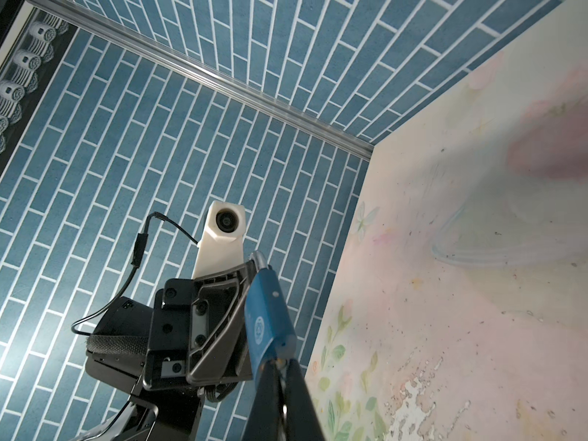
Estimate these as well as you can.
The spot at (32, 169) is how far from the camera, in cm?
About 55.5 cm
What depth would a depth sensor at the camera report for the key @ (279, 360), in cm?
About 8.3 cm
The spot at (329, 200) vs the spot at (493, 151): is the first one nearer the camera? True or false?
False
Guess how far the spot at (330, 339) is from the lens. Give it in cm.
About 54.5 cm
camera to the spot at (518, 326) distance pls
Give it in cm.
About 23.1 cm
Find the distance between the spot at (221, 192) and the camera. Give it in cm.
About 65.2 cm
